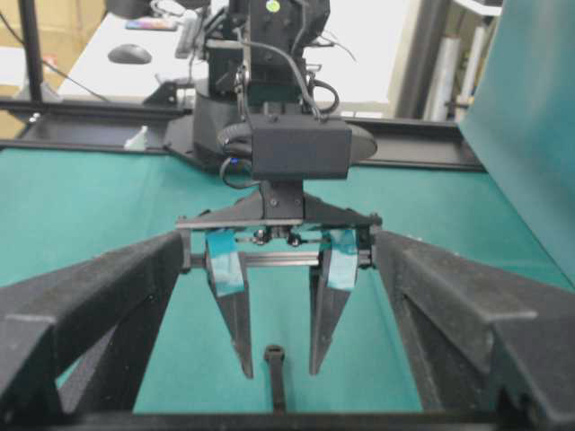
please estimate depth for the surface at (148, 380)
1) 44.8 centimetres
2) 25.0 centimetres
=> 1)
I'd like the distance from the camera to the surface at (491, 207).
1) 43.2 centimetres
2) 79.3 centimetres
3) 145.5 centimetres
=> 2)
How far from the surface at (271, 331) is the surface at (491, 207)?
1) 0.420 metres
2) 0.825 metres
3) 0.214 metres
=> 1)
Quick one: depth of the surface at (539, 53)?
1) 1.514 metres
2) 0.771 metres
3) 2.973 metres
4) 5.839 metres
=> 2)
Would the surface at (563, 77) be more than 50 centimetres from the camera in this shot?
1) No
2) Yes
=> 2)
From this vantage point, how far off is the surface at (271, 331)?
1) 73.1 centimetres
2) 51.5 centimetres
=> 2)
